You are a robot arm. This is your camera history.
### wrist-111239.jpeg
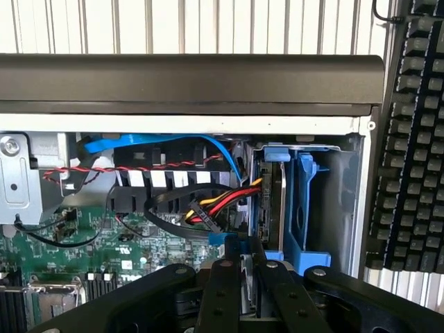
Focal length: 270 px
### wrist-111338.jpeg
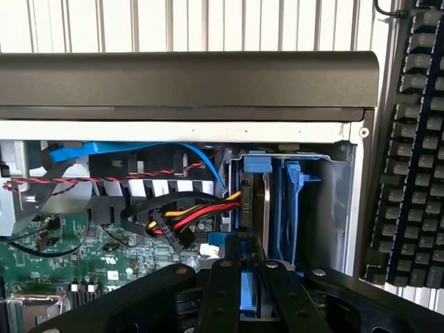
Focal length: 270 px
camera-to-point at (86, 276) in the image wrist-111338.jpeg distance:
33 cm
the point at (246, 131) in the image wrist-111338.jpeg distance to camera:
14 cm
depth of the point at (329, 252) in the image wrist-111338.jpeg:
19 cm
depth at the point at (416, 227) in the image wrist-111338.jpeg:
29 cm
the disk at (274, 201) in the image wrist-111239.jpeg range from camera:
19 cm
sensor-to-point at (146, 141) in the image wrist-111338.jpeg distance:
15 cm
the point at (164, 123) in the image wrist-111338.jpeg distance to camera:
15 cm
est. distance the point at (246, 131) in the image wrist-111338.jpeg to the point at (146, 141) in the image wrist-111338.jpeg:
5 cm
